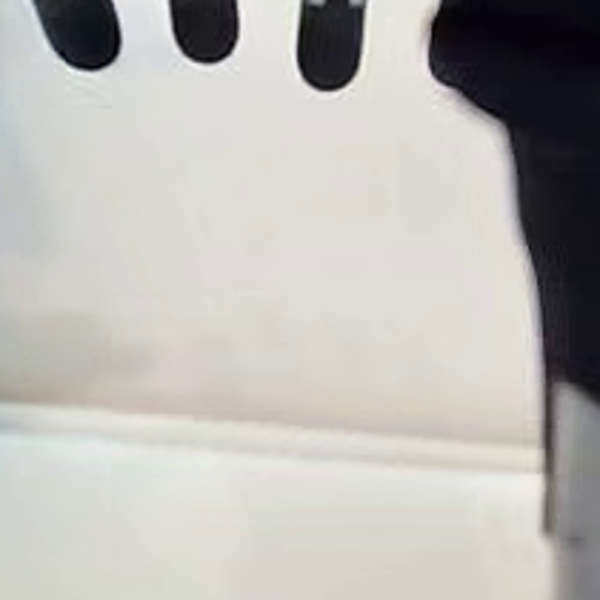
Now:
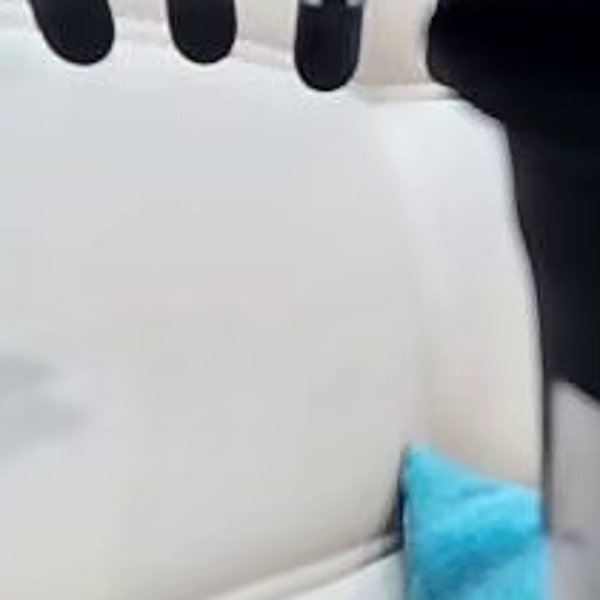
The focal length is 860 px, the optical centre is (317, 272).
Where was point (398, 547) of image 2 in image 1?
out of view
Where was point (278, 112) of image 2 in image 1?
out of view
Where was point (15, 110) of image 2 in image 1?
out of view
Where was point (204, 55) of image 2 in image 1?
on the gripper
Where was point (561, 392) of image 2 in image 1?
on the gripper
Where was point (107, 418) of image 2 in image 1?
out of view
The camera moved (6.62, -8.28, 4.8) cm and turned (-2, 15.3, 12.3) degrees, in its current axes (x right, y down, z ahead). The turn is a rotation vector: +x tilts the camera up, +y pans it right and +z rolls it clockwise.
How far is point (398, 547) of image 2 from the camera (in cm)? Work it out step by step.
Match in image 1: out of view, so can't triangulate
Depth ≈ 29.5 cm
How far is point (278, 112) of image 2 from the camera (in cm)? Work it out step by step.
Match in image 1: out of view, so can't triangulate
Depth ≈ 31.1 cm
